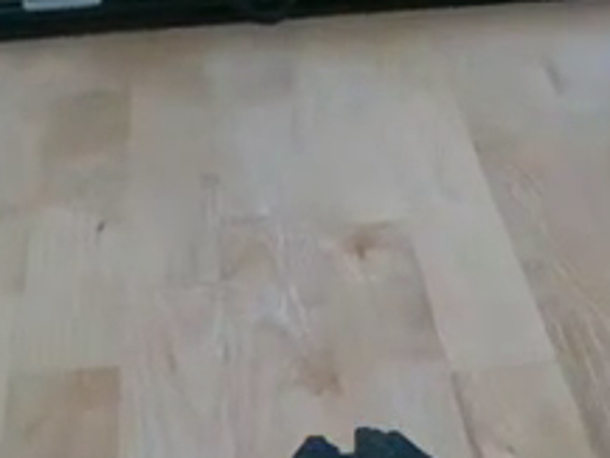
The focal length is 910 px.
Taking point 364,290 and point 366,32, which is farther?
point 366,32

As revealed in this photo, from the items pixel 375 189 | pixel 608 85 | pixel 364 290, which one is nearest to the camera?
pixel 364 290

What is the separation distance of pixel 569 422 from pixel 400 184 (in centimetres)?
16.3

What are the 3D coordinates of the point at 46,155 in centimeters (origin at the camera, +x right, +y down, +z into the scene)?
(-14.3, -4.0, 50.1)

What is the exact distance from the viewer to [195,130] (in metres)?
0.52

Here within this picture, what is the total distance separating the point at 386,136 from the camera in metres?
0.51

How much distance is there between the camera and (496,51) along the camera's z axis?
0.57 m

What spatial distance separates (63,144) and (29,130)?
0.03m

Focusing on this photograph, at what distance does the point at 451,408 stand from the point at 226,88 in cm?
25.9

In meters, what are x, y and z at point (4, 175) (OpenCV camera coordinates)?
(-0.163, -0.029, 0.488)

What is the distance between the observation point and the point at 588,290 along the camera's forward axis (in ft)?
1.38

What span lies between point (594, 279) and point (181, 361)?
0.19 metres

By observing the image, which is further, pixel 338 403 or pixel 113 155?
pixel 113 155

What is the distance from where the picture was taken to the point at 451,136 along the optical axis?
1.673 feet

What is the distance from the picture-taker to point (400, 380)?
0.38 m

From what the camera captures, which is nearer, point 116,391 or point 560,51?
point 116,391

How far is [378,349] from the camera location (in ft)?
1.30

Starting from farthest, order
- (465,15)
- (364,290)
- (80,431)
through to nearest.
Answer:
(465,15), (364,290), (80,431)

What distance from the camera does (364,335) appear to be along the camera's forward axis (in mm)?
402

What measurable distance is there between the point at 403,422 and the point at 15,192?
243 millimetres

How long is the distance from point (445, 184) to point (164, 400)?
0.19m

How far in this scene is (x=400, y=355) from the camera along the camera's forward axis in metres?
0.39

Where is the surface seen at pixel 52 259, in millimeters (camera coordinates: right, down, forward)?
(-124, 15, 439)
